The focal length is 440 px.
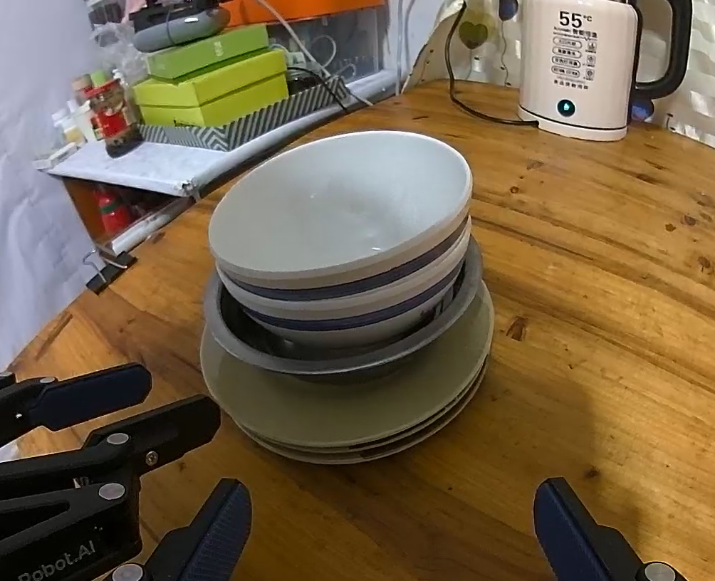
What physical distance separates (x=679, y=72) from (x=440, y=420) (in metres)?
0.499

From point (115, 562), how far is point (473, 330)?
169 mm

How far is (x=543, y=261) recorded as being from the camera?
0.921 ft

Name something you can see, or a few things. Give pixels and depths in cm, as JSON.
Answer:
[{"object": "electric kettle", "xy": [590, 48], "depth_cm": 37.5}, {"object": "round wooden table", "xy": [676, 382], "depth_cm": 19.2}, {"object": "grey metal bowl", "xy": [320, 361], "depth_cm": 15.9}]

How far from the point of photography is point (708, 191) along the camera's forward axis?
13.78 inches

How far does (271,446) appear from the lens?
185 millimetres

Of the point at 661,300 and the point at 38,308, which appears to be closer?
the point at 661,300

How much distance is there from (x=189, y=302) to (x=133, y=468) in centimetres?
20.7

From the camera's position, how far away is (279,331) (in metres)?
0.163

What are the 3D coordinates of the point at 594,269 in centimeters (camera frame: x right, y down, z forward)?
(16.0, -2.0, 26.9)

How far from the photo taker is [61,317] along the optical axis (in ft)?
1.076

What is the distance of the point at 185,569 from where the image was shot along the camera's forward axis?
0.224 ft

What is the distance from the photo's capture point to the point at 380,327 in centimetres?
15.5

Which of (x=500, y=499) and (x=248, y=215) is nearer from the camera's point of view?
(x=500, y=499)

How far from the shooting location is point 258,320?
0.169 metres

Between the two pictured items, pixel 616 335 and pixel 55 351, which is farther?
pixel 55 351

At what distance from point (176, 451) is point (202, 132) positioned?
506 mm

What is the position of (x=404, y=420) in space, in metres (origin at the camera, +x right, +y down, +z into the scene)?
(0.018, 0.051, 0.166)
